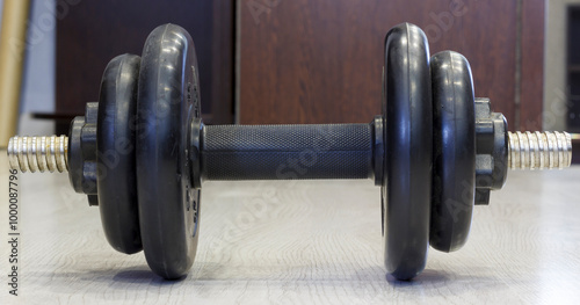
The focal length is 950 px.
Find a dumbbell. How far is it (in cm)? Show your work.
Location: (185, 153)
Opposite edges: (8, 153), (570, 149)
Size in pixels = √((570 − 8)² + (153 − 149)²) = 562 px
True size ≈ 37.4 cm
Distance = focal length × true size / size in pixels = 950 × 37.4 / 562 = 63.2 cm
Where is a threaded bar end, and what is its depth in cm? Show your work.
Location: (539, 150)
Opposite edges: (509, 151), (571, 150)
Size in pixels = √((571 − 509)² + (151 − 150)²) = 62 px
True size ≈ 4.4 cm
Distance = focal length × true size / size in pixels = 950 × 4.4 / 62 = 67.4 cm
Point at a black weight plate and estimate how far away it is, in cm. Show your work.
Location: (407, 151)
Opposite edges: (405, 278), (407, 23)
Size in pixels = √((407 − 405)² + (278 − 23)²) = 255 px
True size ≈ 16.4 cm
Distance = focal length × true size / size in pixels = 950 × 16.4 / 255 = 61.1 cm
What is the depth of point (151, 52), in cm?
63.9
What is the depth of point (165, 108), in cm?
61.5
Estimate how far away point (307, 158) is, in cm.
68.9
